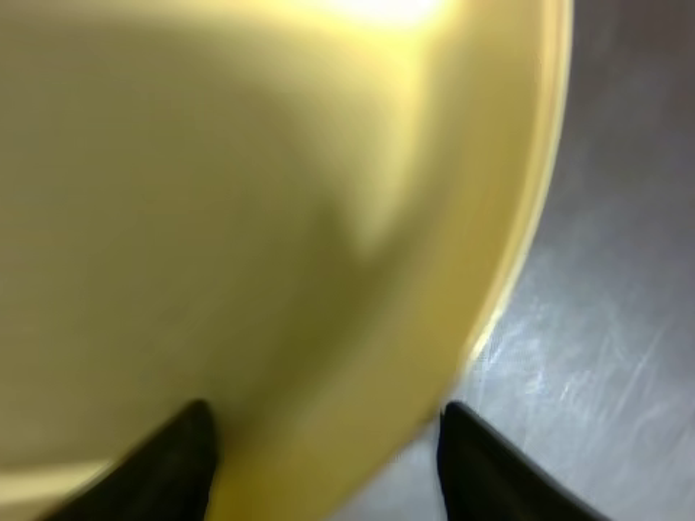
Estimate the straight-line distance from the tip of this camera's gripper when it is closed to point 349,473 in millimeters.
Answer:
21

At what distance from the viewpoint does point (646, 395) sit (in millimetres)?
108

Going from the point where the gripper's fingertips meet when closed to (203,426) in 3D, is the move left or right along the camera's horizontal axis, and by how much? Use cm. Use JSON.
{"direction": "left", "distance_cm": 2.0}

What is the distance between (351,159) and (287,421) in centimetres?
5.7

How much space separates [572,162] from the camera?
0.09 metres

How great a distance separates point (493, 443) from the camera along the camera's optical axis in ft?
0.24

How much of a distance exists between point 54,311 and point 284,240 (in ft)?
0.16

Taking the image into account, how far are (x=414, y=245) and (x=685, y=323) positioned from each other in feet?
0.20

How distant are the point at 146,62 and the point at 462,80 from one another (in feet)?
0.19

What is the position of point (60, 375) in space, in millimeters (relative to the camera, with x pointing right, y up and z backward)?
(-59, -24, -93)

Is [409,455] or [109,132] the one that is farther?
[409,455]

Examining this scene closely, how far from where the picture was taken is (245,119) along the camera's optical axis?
3.34 inches

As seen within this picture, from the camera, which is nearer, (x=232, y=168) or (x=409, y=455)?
(x=232, y=168)

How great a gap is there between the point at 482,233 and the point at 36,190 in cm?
8.6

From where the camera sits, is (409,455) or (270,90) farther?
(409,455)

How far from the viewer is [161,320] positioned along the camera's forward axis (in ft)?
0.30

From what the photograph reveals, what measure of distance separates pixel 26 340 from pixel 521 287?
0.10m

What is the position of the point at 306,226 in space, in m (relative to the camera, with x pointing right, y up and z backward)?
(-0.008, 0.007, -0.092)

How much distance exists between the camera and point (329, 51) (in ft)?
0.28

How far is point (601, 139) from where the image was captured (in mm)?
92

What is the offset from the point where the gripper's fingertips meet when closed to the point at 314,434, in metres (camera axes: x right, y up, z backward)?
(-0.001, -0.005, -0.009)

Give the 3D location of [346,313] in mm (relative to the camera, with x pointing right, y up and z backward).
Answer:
(0, -11, -97)

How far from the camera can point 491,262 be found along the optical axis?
9.8cm

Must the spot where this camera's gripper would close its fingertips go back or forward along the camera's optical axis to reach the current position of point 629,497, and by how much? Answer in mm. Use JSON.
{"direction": "forward", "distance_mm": 21}

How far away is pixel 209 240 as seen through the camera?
9.0cm
